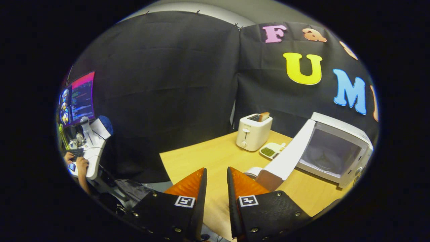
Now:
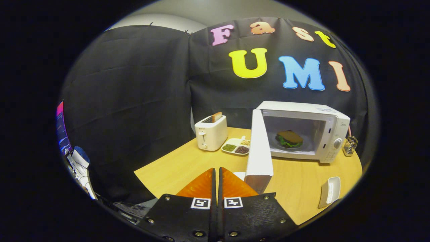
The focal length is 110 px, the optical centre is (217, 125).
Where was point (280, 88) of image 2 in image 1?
[330, 102]
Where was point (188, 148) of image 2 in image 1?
[225, 141]
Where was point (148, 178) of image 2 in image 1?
[173, 165]
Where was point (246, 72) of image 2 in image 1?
[299, 77]
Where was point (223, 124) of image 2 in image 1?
[268, 126]
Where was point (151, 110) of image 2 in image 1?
[195, 95]
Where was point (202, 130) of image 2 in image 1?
[246, 126]
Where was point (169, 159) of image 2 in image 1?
[201, 149]
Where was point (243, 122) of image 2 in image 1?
[285, 128]
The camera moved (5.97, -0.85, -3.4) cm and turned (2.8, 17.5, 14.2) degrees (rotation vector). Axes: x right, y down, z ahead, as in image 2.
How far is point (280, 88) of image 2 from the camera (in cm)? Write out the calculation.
Match in image 1: (330, 102)
Lens distortion: too large to triangulate
Depth ≈ 68.4 cm
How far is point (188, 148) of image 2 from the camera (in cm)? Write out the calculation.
Match in image 1: (225, 141)
Lens distortion: small
Corrected for the turn = (225, 141) rotated by (-2.8, -17.5, -14.2) degrees = (196, 149)
Parallax in x = 196 − 188 = 8 px, too small to triangulate
Depth ≈ 63.1 cm
